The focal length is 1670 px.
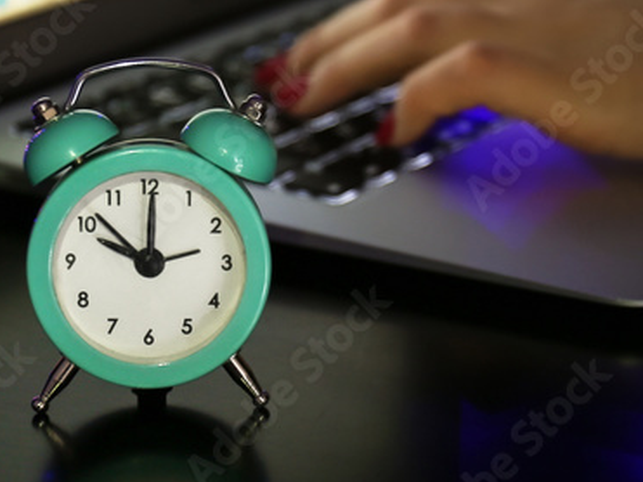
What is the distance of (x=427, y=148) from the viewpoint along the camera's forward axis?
2.77ft

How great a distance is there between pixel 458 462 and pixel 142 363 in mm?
119

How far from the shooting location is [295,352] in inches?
25.9

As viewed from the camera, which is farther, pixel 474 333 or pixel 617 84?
pixel 617 84

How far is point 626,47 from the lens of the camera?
0.83 metres

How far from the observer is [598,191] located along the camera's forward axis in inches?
30.7

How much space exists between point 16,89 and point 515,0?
272mm

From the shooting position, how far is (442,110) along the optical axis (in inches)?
31.9

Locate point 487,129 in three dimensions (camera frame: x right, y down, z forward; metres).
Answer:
(0.09, -0.06, 0.88)

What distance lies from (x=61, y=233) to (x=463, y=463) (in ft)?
0.54

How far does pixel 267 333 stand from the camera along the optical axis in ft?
2.22

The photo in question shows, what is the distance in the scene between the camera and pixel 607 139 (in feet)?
2.65

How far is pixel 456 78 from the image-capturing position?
0.81 meters

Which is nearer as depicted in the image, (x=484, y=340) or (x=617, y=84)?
(x=484, y=340)

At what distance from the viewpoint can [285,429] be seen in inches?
23.4

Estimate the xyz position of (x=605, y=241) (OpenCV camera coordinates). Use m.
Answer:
(0.12, 0.00, 0.72)

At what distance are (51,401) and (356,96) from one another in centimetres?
34

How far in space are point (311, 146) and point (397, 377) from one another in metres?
0.23

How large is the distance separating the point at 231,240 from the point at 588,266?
168 millimetres

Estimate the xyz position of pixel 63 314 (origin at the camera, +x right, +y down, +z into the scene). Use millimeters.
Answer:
(-92, 26, 599)

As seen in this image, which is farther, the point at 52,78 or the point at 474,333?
the point at 52,78
